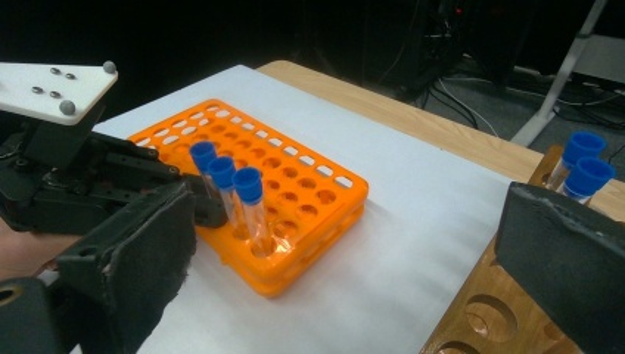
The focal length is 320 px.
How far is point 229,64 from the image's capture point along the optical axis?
4.570 ft

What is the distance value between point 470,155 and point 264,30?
1.315 m

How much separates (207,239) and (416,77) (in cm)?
161.8

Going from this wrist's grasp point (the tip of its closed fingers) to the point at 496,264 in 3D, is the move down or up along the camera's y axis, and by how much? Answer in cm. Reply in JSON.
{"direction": "down", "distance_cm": 4.1}

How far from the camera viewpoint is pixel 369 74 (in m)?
1.594

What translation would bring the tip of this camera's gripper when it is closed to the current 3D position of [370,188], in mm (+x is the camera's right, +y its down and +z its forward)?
(53, 6, 227)

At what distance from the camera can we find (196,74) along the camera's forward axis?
1.276m

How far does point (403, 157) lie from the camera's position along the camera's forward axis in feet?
1.230

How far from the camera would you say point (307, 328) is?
235 millimetres

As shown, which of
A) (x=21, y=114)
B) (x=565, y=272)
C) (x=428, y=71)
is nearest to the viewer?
(x=565, y=272)

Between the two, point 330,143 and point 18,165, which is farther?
point 330,143

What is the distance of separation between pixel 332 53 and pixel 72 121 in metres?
1.563

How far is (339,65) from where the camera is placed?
1626 mm

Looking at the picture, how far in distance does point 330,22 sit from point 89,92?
4.939ft

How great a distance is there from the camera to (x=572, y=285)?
0.066 m

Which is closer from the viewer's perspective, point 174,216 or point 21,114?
point 174,216

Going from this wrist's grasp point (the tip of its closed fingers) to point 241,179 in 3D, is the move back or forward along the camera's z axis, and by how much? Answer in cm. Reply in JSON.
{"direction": "forward", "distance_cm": 7.2}

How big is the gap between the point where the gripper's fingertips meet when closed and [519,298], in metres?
0.116

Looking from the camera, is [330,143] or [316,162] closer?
[316,162]

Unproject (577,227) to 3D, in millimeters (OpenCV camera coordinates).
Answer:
(54, 10, 64)

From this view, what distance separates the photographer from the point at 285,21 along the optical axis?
154.5cm

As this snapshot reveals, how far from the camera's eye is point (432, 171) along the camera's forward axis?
1.161 ft

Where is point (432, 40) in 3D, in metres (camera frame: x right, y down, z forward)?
(0.618, -0.695, 1.631)

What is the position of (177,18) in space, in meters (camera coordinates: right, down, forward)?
(-0.474, -0.558, 1.126)

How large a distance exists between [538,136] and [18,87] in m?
1.689

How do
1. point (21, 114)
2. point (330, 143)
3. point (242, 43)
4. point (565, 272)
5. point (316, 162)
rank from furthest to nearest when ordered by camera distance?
point (242, 43)
point (330, 143)
point (316, 162)
point (21, 114)
point (565, 272)

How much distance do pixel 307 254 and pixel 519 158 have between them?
0.308 metres
